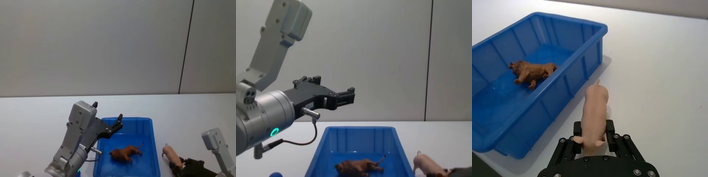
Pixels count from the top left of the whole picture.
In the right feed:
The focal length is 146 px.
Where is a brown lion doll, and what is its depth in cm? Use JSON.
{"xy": [532, 71], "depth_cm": 25.1}
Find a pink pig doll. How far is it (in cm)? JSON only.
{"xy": [595, 106], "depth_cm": 16.6}
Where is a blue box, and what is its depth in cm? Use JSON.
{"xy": [564, 88], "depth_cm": 20.5}
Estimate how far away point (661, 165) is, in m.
0.166
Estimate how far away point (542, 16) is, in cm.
30.2
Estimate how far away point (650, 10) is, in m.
0.430
